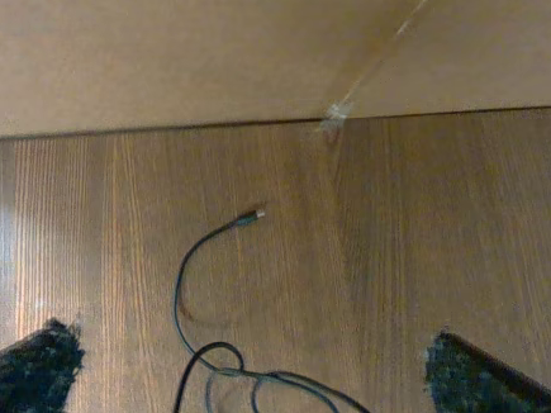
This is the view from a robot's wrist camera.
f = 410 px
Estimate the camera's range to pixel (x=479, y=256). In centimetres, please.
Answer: About 41.3 cm
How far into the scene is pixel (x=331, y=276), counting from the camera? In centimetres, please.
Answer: About 38.3 cm
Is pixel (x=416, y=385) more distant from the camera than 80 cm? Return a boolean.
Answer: False
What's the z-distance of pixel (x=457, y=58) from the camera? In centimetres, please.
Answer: About 33.0 cm
